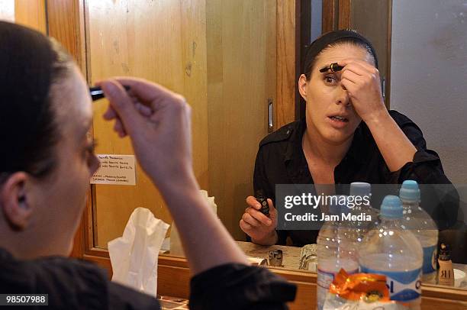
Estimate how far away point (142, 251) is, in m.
0.920
